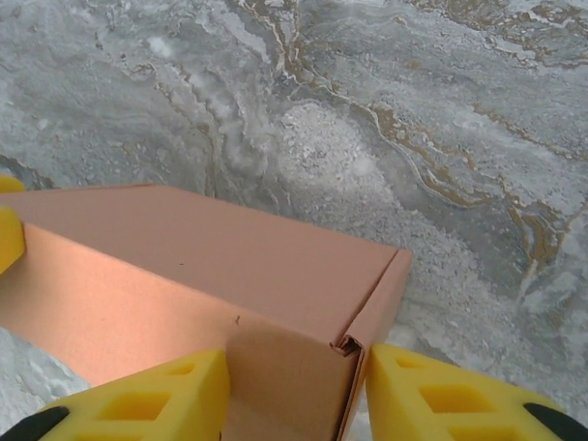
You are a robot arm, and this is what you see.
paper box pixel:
x=201, y=271
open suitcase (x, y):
not in frame
